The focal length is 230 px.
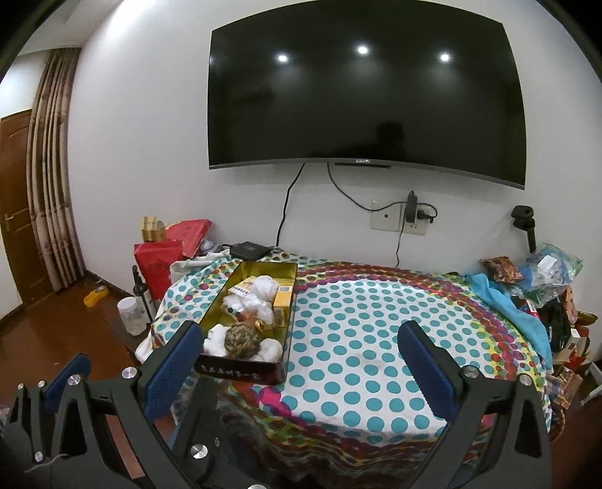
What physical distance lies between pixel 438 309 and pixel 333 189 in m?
0.441

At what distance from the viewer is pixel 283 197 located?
72.4cm

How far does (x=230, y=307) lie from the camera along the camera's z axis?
0.440m

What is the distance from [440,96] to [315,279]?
588mm

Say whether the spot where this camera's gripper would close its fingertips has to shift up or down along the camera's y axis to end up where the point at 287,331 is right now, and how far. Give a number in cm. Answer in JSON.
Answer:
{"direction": "down", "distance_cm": 8.2}

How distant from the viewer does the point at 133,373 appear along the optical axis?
62 mm

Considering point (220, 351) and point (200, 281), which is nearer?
point (220, 351)

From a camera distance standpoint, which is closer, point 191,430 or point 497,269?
point 191,430

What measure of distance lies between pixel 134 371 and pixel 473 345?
1.664ft

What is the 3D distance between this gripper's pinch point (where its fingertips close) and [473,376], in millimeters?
95

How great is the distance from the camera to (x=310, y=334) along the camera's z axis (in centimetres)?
42.0

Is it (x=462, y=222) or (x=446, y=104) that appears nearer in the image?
(x=446, y=104)

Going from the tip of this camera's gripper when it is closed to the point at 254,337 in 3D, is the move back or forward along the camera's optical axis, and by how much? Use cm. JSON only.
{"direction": "forward", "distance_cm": 19.1}

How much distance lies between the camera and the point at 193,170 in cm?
79.7

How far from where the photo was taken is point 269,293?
466 millimetres

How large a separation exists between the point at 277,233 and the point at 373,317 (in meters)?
0.446

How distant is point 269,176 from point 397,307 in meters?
0.543

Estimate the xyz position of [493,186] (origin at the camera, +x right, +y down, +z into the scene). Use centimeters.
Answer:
(56.5, -20.2, 47.9)

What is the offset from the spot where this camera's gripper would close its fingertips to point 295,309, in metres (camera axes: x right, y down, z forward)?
(-0.011, 0.081, 0.369)

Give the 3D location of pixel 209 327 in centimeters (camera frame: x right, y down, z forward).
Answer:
(-17.1, 13.5, 39.8)

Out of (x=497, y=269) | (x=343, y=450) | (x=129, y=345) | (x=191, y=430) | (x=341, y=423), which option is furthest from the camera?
(x=129, y=345)

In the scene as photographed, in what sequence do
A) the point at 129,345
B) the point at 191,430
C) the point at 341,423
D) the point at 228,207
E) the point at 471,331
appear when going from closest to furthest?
the point at 191,430, the point at 341,423, the point at 471,331, the point at 129,345, the point at 228,207

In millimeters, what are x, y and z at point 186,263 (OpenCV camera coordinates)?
(-338, 24, 632)

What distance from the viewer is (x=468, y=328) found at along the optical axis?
38.6 centimetres

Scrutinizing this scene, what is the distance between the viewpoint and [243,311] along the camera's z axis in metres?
0.417

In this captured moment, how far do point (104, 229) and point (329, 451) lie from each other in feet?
6.159

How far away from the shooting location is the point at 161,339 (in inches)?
15.88
